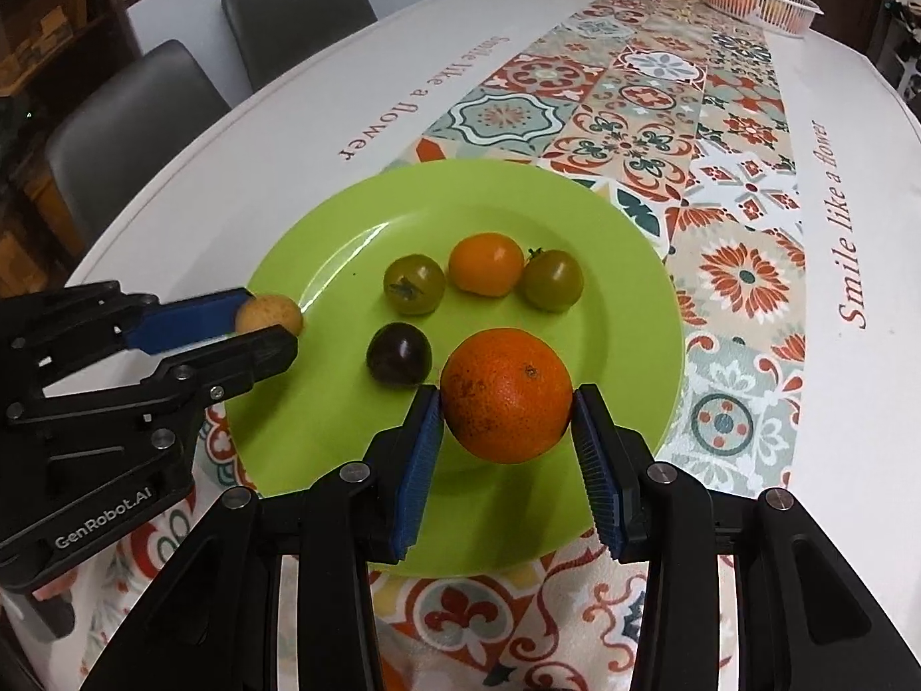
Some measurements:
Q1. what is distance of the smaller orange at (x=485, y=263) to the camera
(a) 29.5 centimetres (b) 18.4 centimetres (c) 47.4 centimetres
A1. (b)

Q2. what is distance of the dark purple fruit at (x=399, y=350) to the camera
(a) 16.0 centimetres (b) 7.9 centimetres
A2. (a)

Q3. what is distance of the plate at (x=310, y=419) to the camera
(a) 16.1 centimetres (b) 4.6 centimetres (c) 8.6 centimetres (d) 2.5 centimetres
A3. (a)

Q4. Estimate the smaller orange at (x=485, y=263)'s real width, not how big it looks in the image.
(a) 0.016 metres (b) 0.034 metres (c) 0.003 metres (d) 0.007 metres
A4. (b)

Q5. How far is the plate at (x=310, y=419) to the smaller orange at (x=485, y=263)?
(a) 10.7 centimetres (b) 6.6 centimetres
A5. (a)

